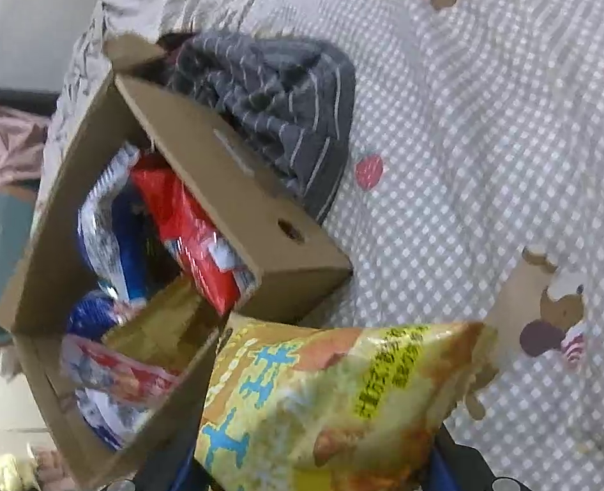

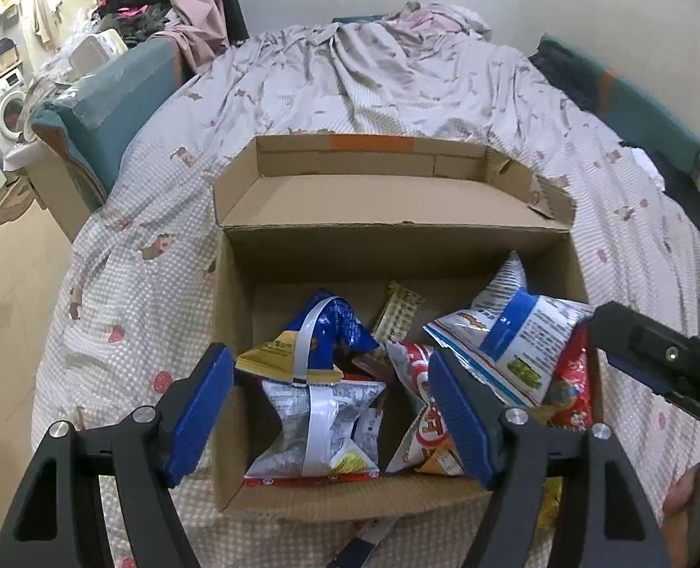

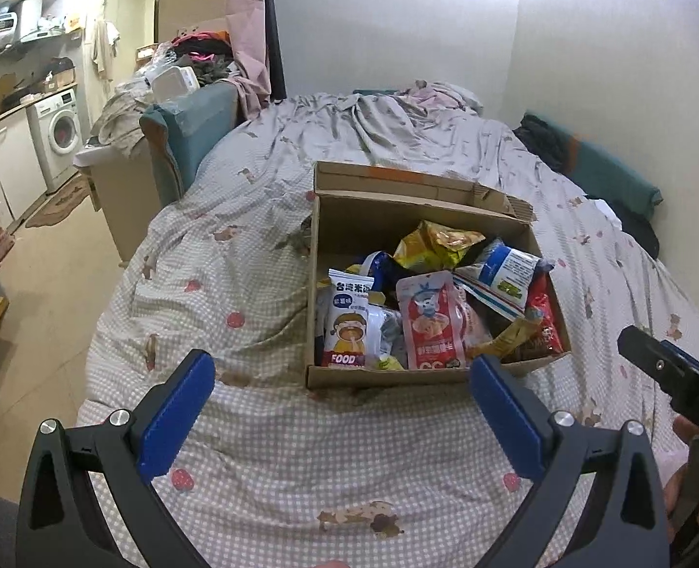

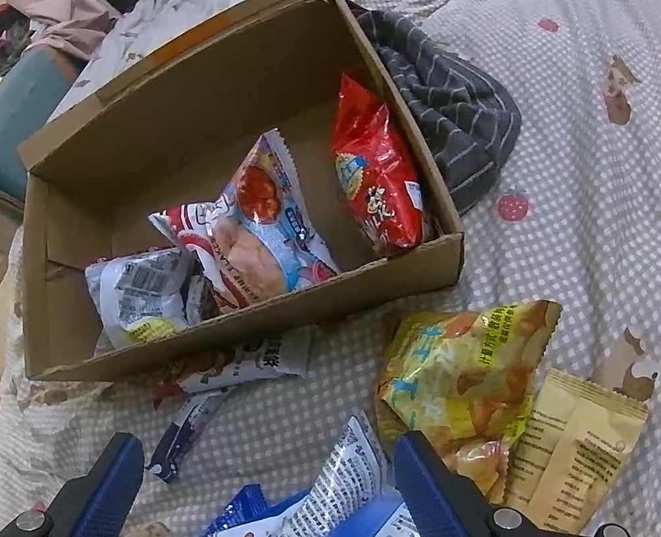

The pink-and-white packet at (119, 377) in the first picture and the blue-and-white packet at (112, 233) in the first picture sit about 12.2 centimetres from each other.
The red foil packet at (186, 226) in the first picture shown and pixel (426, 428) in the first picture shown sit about 15.4 centimetres from each other.
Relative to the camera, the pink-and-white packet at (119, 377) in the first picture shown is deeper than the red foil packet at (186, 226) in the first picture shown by 6.5 centimetres.
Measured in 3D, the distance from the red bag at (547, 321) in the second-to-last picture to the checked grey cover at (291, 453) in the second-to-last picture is 28.9 centimetres.
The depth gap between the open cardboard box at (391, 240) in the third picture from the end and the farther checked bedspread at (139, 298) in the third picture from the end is 7.9 centimetres.
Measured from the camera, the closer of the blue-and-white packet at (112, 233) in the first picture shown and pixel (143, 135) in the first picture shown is the blue-and-white packet at (112, 233) in the first picture shown.
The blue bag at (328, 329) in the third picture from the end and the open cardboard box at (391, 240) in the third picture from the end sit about 7.7 centimetres from each other.
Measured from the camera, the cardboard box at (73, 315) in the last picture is 27.6 centimetres away.
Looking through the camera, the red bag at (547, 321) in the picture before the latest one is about 27.7 centimetres away.
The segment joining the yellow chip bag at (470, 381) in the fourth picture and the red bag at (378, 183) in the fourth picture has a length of 9.3 centimetres.
